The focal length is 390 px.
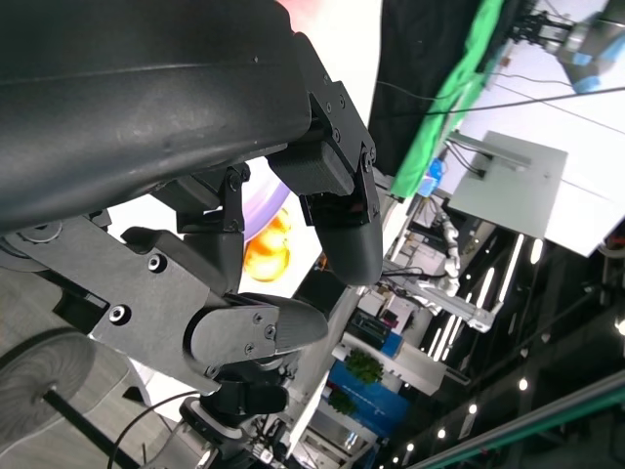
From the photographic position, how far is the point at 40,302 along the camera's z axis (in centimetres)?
127.3

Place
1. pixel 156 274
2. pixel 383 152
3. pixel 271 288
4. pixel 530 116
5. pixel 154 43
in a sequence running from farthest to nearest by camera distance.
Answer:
pixel 530 116 → pixel 383 152 → pixel 271 288 → pixel 156 274 → pixel 154 43

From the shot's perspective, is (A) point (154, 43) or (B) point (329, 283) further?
(B) point (329, 283)

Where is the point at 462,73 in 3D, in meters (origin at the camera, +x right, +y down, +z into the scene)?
(0.348, -0.388, 0.926)

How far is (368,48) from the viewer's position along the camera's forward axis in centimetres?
57.5

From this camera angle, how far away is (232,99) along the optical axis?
0.240 feet

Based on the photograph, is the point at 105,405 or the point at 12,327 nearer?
the point at 12,327

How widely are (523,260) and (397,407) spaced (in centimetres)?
273.4

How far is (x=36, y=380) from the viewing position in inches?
54.27

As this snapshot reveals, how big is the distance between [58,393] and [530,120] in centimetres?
255.3

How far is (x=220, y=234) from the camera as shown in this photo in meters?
0.134

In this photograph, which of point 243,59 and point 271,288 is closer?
point 243,59

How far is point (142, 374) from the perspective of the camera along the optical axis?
415mm

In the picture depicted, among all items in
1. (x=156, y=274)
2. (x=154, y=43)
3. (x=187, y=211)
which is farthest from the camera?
(x=187, y=211)

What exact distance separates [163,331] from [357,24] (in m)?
0.518

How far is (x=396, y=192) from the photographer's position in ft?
3.923

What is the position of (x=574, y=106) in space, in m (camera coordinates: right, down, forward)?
(1.290, -0.647, 1.925)

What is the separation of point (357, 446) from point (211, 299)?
6200mm

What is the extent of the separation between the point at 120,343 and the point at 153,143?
1.67 inches

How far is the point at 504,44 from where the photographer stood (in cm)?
129.6

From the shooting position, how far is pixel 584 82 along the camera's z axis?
1.335m

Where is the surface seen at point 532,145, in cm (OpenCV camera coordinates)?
(92.4, -38.6, 165.3)

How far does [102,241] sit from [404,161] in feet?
3.608
